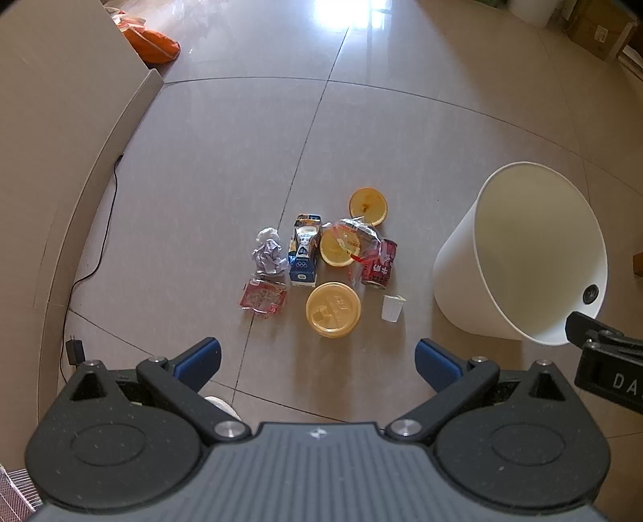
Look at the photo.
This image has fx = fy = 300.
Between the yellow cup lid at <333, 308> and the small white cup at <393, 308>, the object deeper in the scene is the small white cup.
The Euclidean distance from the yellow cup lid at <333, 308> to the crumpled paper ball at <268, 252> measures 7.7 inches.
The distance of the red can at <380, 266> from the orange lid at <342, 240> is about 3.2 inches.
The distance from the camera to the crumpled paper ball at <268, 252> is 22.2 inches.
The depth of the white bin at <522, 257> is 19.0 inches.
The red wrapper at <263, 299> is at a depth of 22.3 inches.
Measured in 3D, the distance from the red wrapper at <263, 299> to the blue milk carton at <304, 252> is 5.4 inches.
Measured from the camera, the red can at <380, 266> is 20.4 inches away.
